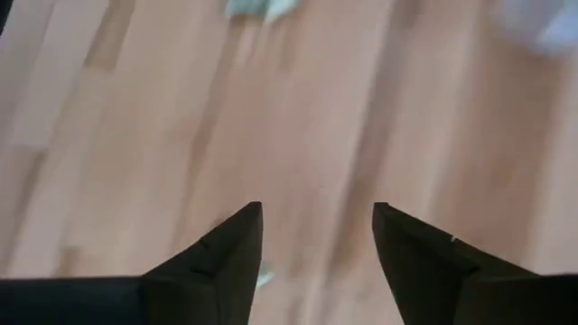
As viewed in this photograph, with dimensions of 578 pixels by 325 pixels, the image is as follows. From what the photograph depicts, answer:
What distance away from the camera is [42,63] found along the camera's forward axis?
23.8cm

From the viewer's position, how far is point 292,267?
0.524 ft

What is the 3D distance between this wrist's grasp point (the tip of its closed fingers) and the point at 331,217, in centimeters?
5.1

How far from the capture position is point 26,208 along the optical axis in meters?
0.219

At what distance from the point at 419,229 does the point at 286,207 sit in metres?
0.093

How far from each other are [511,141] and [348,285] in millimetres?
107

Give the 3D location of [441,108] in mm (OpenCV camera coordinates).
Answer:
(77, -29, 151)

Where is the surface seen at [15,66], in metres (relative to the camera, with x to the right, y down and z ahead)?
(-0.234, -0.082, 0.246)

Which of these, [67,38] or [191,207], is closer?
[191,207]

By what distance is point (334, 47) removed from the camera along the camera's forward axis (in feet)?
0.565

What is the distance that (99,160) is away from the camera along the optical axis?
0.207 metres

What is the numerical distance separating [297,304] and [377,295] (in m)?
0.042

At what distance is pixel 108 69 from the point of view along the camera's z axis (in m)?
0.217

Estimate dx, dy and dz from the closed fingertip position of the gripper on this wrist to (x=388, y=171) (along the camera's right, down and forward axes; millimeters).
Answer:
(39, -15, 45)

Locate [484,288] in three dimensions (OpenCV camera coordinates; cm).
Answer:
(3.5, 2.3, 5.3)

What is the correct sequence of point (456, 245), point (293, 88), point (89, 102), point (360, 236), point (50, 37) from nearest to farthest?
point (456, 245) → point (360, 236) → point (293, 88) → point (89, 102) → point (50, 37)

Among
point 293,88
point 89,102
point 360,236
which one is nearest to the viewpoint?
point 360,236

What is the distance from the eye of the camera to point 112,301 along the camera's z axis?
0.118 ft

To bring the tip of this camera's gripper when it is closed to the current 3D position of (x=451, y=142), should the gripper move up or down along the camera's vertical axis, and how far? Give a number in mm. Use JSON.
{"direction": "up", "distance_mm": 29}

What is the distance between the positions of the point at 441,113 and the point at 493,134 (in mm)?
26

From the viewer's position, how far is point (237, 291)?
7.4 centimetres

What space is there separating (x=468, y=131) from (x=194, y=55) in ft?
0.567

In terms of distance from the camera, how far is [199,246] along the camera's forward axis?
0.238ft

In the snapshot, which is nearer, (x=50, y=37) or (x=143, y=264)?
(x=143, y=264)

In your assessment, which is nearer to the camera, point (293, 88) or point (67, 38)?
point (293, 88)

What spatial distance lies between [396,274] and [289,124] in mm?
107

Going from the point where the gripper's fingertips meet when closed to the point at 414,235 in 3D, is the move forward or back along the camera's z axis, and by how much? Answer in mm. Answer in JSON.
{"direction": "back", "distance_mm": 32}
